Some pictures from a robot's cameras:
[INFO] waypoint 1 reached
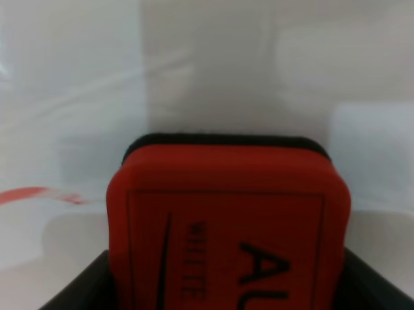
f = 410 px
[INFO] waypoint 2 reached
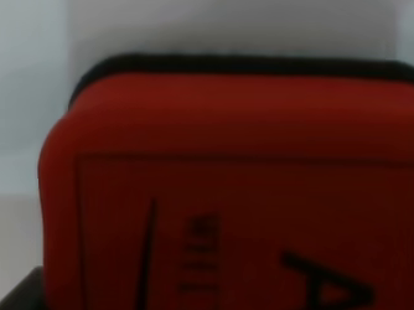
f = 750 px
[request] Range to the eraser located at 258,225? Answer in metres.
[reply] About 0.093 metres from the camera.
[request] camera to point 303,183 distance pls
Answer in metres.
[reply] The depth is 0.091 metres.
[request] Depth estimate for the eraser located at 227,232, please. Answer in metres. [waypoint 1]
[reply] About 0.093 metres.
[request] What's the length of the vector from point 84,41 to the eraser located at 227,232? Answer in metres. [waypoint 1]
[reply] Estimated: 0.054 metres.
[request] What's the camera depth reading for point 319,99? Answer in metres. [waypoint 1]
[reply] Close to 0.099 metres.
